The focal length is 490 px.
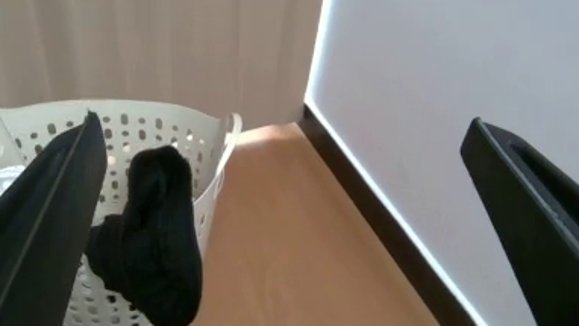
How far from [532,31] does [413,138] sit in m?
0.33

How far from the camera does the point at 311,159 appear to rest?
134.4cm

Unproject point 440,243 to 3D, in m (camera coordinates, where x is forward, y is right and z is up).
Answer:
(0.990, 0.289, -0.157)

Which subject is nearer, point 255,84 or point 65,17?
point 65,17

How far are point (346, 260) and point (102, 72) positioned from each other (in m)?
0.70

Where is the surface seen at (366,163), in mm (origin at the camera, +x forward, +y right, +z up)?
(1191, 177, -1)

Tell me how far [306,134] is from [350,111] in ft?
0.75

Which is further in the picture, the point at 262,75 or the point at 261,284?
the point at 262,75

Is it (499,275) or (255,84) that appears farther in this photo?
(255,84)

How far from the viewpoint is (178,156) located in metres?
0.70

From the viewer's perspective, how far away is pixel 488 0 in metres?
0.79

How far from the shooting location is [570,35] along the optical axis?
2.230 ft

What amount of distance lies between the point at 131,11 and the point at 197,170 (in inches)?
15.56

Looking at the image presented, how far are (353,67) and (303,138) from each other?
30.4 centimetres

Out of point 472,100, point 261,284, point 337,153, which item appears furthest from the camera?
point 337,153

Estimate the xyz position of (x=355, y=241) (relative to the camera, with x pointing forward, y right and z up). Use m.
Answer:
(1.150, 0.147, -0.181)

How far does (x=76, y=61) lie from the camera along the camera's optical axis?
3.509 ft

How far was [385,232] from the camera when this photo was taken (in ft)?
3.75

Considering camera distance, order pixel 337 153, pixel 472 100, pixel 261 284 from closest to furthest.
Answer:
pixel 472 100 → pixel 261 284 → pixel 337 153

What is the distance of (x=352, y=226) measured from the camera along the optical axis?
3.892 feet

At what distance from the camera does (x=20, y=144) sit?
33.76 inches

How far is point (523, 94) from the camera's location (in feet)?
2.50

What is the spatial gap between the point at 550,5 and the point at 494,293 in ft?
1.55
